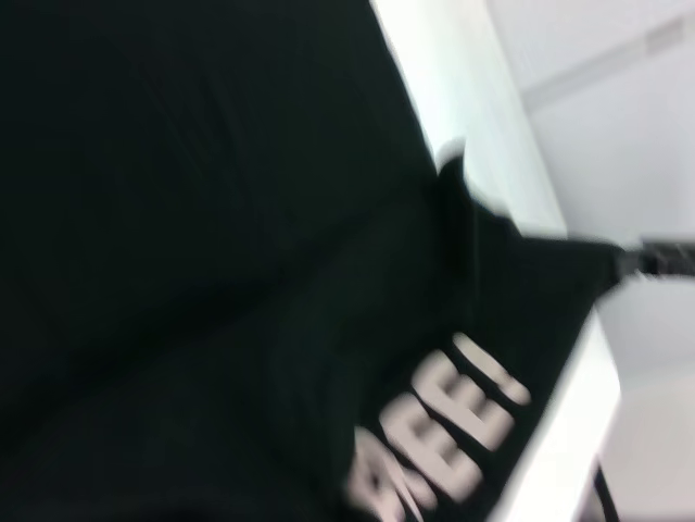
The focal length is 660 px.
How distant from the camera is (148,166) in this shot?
12.14 inches

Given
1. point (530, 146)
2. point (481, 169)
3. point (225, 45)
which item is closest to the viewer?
point (225, 45)

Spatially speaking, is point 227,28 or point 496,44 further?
point 496,44

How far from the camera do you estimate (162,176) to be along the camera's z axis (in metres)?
0.314

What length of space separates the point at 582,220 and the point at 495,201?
0.799ft

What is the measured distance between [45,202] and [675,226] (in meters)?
0.755

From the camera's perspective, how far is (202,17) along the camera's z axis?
1.212ft

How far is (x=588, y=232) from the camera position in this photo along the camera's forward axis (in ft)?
2.789

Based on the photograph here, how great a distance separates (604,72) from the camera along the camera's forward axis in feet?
2.637

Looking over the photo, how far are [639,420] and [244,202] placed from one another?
2.508 ft

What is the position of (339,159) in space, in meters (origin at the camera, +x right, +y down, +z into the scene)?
(-0.001, -0.071, 0.444)

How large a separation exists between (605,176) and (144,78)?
66.1 centimetres

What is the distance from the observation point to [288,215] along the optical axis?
15.05 inches

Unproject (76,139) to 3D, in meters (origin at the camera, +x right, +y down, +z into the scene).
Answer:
(-0.111, -0.053, 0.281)

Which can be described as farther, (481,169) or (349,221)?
(481,169)

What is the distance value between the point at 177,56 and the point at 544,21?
60.9 cm

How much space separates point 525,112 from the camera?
0.861 metres

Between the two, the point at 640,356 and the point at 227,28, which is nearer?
the point at 227,28

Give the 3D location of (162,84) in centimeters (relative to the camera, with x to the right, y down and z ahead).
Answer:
(-8.9, -9.0, 33.2)

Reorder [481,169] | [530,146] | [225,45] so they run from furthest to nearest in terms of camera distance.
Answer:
[530,146]
[481,169]
[225,45]

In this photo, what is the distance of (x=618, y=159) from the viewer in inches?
32.21

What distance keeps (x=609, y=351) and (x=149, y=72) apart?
719 millimetres

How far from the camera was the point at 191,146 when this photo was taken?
1.101 ft
